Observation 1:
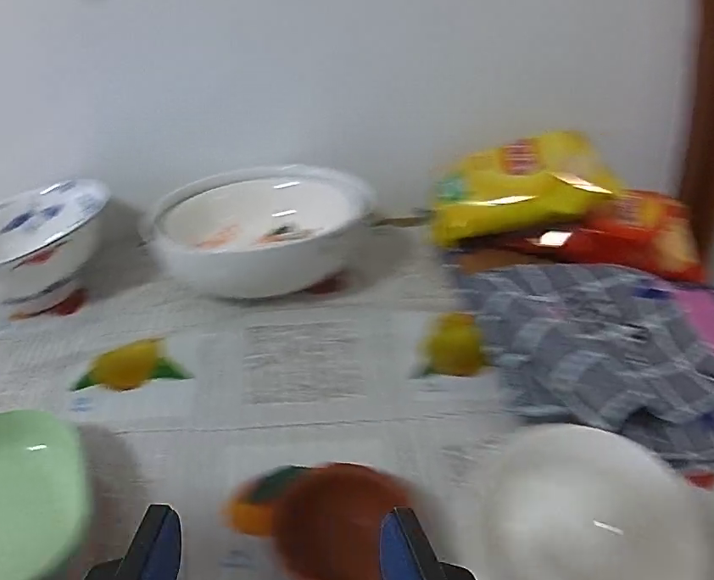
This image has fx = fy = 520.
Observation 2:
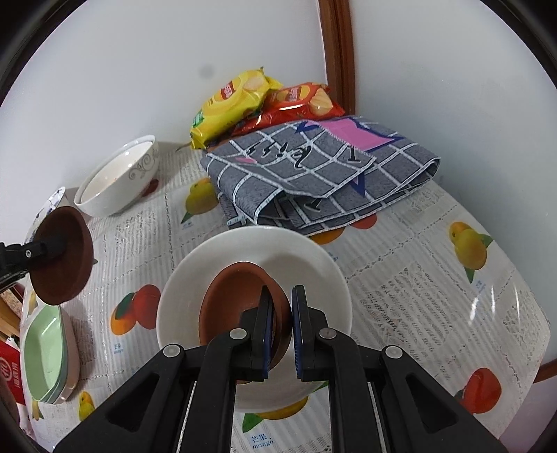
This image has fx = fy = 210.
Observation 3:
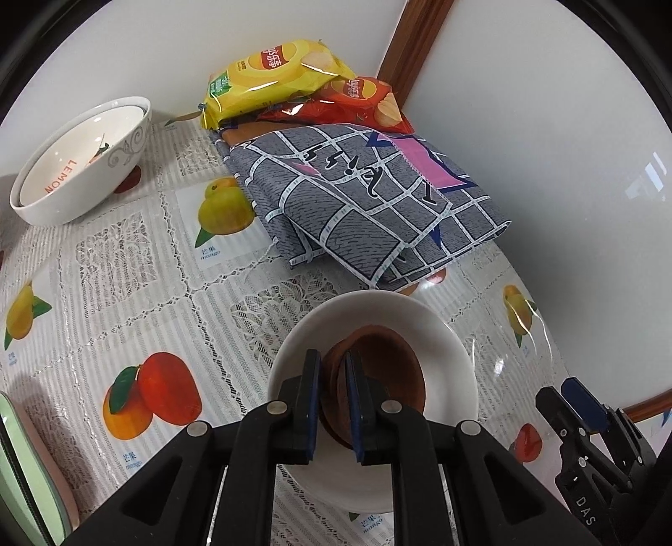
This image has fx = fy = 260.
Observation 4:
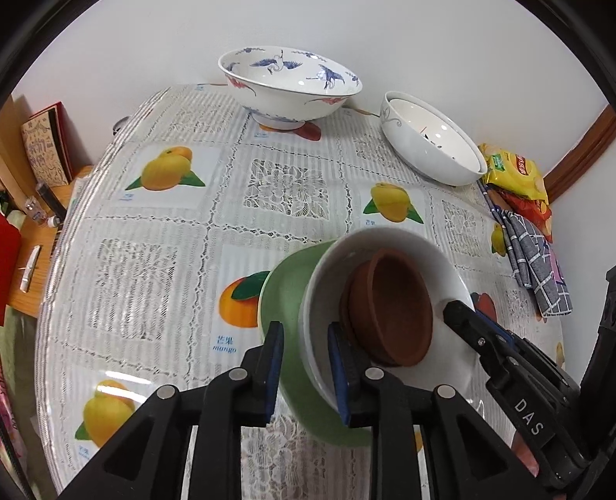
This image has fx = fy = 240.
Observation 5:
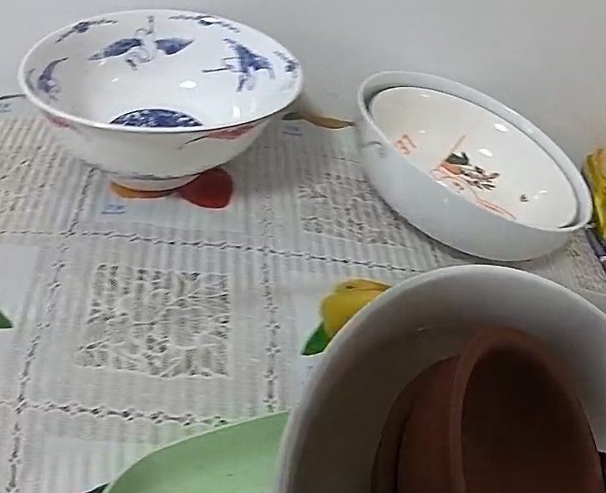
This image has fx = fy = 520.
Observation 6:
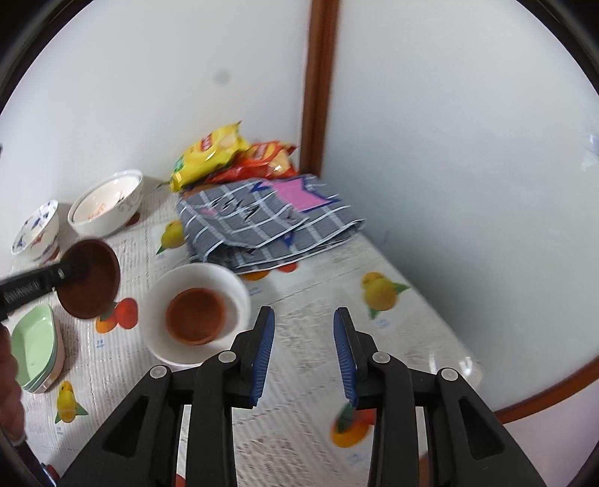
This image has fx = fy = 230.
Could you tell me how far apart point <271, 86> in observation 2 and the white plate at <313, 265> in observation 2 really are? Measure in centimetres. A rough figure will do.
29
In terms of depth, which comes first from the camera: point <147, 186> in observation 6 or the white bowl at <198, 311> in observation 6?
white bowl at <198, 311> in observation 6
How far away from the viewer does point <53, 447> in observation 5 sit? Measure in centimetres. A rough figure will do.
20
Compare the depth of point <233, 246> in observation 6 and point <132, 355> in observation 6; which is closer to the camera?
point <132, 355> in observation 6
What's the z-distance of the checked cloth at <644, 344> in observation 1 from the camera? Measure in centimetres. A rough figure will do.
34
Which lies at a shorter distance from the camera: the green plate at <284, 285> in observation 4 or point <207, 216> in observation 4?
green plate at <284, 285> in observation 4
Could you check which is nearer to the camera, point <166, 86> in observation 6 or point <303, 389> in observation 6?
point <303, 389> in observation 6
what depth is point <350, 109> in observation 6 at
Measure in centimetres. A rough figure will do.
45
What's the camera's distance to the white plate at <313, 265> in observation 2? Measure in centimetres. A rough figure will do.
14
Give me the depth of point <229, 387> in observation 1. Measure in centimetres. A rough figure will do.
34
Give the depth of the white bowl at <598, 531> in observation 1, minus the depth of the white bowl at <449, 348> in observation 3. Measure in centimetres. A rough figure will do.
8
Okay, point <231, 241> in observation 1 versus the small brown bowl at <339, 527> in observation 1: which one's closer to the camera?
small brown bowl at <339, 527> in observation 1
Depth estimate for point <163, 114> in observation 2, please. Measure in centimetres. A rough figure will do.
35
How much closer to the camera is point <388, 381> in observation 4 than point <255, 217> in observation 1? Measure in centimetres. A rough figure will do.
45
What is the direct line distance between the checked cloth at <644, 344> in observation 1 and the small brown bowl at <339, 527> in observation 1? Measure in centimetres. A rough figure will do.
26
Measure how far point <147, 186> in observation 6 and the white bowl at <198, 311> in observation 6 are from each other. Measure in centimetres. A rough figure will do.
43
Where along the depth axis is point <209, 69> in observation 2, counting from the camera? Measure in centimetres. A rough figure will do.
32
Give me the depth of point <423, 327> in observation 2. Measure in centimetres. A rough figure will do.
14
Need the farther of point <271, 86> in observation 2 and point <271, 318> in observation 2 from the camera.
point <271, 86> in observation 2
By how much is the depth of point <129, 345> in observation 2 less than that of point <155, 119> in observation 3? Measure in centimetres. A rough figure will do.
9
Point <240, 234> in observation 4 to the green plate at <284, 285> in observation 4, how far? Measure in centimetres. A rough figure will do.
8
